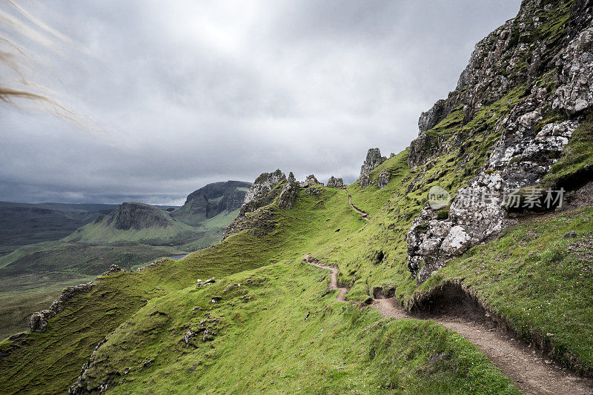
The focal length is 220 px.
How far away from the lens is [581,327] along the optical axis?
11938 millimetres

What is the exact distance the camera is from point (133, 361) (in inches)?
2527

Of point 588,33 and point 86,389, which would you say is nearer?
point 588,33

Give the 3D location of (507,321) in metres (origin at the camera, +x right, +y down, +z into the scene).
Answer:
(14.43, 8.47, 15.05)

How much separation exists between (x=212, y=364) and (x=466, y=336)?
54.7m

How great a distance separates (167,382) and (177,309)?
99.2ft

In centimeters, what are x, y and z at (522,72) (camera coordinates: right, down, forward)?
(6640, -3685, 6475)

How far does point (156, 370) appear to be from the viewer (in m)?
58.1

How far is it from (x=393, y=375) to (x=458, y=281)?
421 inches

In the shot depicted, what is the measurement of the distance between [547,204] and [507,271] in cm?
1032

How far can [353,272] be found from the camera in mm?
49094

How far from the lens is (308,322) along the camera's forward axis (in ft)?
131

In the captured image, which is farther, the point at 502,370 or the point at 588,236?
the point at 588,236

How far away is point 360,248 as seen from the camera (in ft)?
205

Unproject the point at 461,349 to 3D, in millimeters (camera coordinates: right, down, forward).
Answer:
(10860, 10006, 14492)

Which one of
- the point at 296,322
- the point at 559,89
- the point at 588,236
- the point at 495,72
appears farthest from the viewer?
the point at 495,72

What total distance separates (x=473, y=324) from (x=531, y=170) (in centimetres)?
1977

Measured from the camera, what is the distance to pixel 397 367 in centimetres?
1733

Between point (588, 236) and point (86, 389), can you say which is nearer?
point (588, 236)

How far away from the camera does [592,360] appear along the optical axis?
35.0 ft

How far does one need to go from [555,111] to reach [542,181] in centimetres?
1247

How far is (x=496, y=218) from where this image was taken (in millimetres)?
24156

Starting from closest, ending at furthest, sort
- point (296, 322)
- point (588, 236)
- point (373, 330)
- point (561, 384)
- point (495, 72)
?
1. point (561, 384)
2. point (588, 236)
3. point (373, 330)
4. point (296, 322)
5. point (495, 72)
